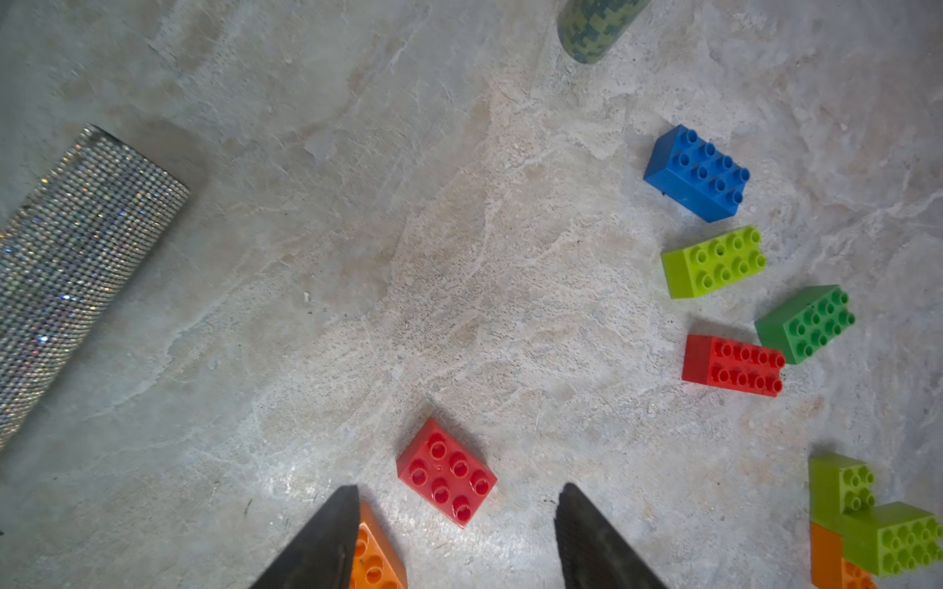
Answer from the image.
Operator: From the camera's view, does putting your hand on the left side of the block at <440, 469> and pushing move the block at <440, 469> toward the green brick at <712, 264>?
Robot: yes
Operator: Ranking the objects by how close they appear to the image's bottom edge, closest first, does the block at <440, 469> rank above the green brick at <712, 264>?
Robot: yes
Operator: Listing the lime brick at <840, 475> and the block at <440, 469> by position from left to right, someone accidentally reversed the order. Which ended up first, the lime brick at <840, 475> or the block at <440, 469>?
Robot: the lime brick
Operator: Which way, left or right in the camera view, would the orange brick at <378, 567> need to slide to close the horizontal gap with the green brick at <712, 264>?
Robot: right
